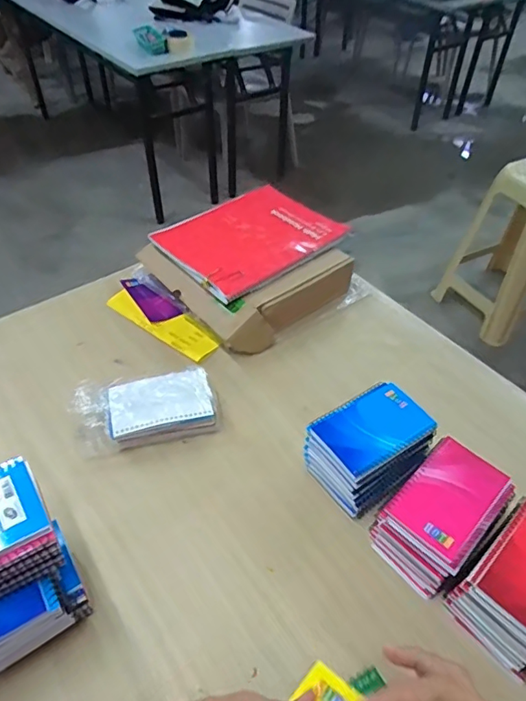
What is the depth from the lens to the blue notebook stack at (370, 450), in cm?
62.8
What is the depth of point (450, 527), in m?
0.533
